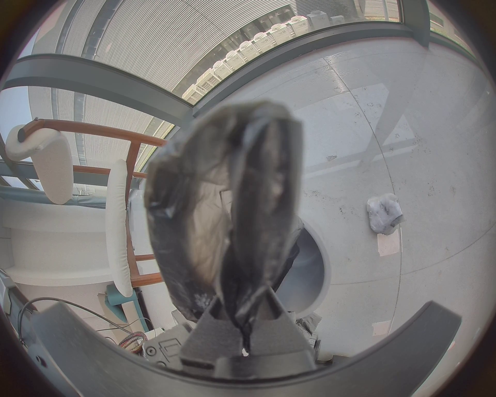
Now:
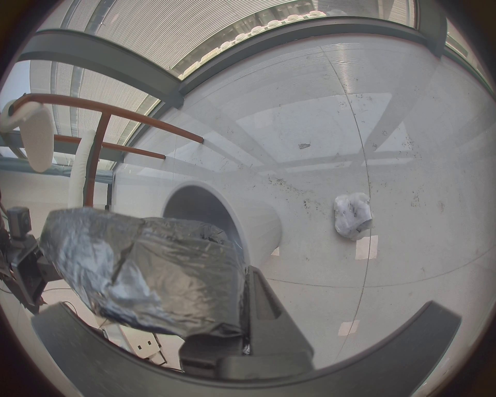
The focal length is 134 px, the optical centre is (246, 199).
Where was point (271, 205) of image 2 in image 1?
[309, 215]
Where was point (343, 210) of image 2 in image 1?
[376, 210]
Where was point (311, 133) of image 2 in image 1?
[336, 145]
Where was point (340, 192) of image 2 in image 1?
[370, 195]
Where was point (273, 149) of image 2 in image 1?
[303, 164]
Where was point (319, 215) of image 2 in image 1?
[354, 218]
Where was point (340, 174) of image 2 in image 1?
[367, 178]
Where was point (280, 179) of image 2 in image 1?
[314, 191]
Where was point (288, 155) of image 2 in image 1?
[319, 168]
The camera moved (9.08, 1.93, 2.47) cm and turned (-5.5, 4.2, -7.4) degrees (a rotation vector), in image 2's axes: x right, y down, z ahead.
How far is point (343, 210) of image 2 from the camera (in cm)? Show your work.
In image 1: (376, 210)
Lens distortion: too large to triangulate
Estimated depth ≈ 26.2 cm
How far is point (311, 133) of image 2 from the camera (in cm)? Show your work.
In image 1: (336, 145)
Lens distortion: too large to triangulate
Estimated depth ≈ 33.5 cm
